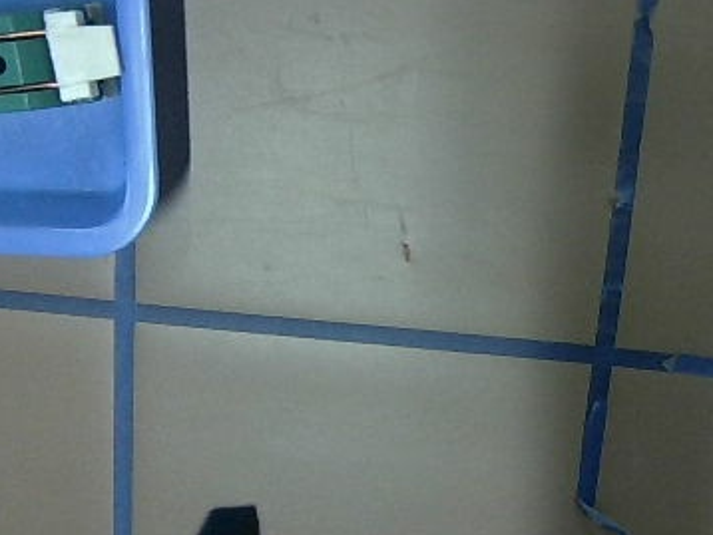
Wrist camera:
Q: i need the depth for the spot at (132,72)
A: It's about 41.6 cm away.
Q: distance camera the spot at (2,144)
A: 46.5 cm from the camera.
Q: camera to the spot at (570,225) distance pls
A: 44.1 cm, roughly.
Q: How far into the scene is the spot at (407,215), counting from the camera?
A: I'd estimate 45.1 cm.
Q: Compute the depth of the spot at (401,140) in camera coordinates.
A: I'd say 44.0 cm.
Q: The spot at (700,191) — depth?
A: It's about 42.7 cm away.
